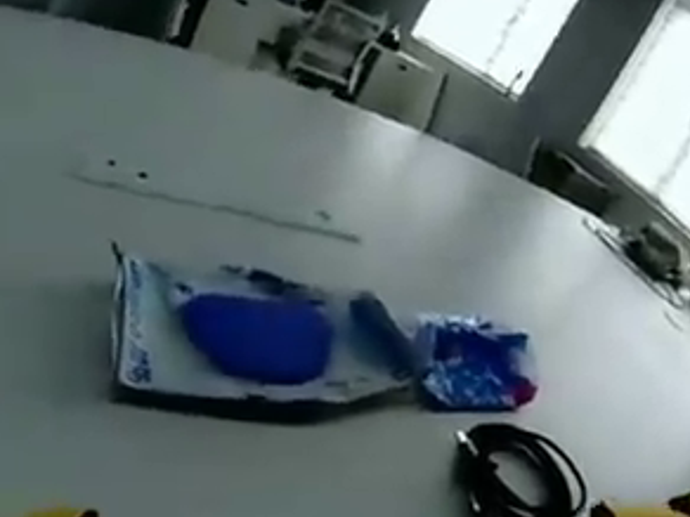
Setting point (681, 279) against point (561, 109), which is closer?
point (681, 279)

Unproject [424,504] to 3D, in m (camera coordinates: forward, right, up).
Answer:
(0.272, 0.048, -0.147)

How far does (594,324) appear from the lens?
68.6 centimetres

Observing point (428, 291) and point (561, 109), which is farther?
point (561, 109)

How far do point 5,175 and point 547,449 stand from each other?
1.663 feet

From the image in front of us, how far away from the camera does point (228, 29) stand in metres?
2.81

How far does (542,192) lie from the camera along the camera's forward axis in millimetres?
1386

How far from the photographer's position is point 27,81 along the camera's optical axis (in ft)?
1.61

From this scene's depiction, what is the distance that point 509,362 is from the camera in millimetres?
423

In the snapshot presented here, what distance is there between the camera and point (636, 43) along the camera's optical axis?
7.717ft

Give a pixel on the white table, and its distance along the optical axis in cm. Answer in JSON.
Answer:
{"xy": [1, 159], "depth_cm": 35.0}

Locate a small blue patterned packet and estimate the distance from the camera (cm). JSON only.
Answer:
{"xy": [478, 362], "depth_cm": 41.0}

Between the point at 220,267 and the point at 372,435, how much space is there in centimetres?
16.1

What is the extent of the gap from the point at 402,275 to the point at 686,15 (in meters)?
2.88

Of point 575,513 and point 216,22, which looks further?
point 216,22

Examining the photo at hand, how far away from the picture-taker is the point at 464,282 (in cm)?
57.0

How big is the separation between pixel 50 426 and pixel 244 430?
0.349ft

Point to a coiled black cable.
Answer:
[521,480]

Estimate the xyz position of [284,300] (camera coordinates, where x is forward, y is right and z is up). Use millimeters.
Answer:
(363, -44, -31)

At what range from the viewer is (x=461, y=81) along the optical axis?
3.60 meters
